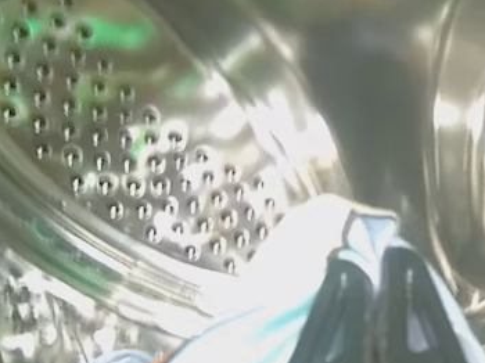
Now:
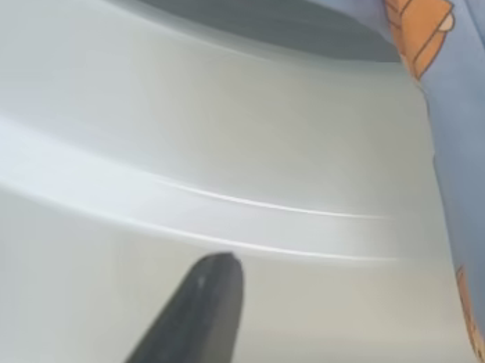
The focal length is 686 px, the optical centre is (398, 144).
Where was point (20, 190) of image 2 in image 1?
out of view
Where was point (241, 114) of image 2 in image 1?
out of view
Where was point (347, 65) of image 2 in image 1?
out of view
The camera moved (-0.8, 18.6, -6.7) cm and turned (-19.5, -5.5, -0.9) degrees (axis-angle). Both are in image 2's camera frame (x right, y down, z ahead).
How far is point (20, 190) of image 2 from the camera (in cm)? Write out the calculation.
Same point in image 1: out of view, so can't triangulate
Depth ≈ 22.7 cm
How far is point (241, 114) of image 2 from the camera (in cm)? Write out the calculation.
Same point in image 1: out of view, so can't triangulate
Depth ≈ 22.7 cm
